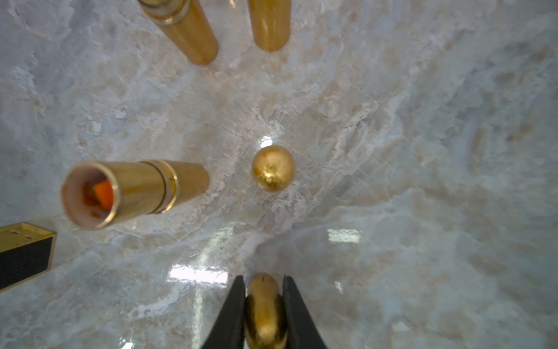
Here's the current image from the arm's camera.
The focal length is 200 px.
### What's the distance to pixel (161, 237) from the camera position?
Close to 11.0 cm.

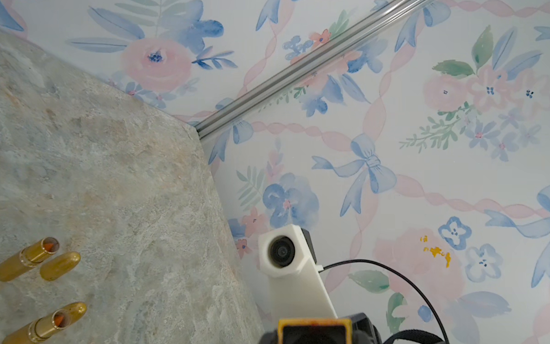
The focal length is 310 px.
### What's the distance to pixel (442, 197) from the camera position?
Close to 61.0 cm.

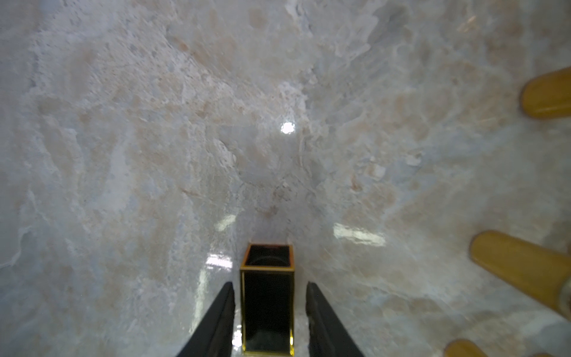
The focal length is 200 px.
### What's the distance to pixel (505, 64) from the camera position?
Close to 8.7 cm.

